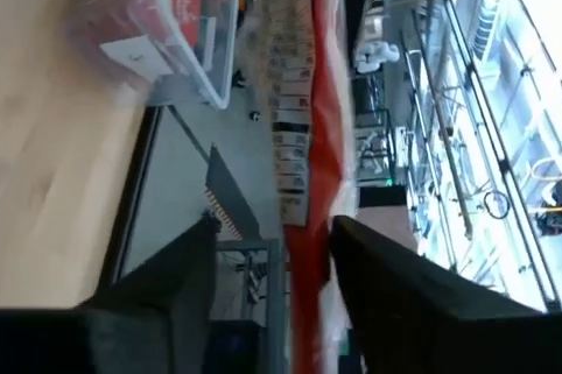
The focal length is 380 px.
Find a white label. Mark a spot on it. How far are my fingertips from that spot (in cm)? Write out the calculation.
Where the fingertips would meet: at (272, 230), depth ≈ 10.9 cm
White label: at (134, 53), depth ≈ 41.5 cm
Forward = object depth − fingertip depth = 41.5 − 10.9 = 30.6 cm
Right of the fingertips ≈ -12.2 cm
Down from the fingertips ≈ -14.4 cm
Distance = √(forward² + right² + down²) = √(30.6² + (-12.2)² + (-14.4)²) = 36.0 cm
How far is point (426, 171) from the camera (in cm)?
466.9
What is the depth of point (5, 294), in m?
0.328
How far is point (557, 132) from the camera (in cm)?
361.0
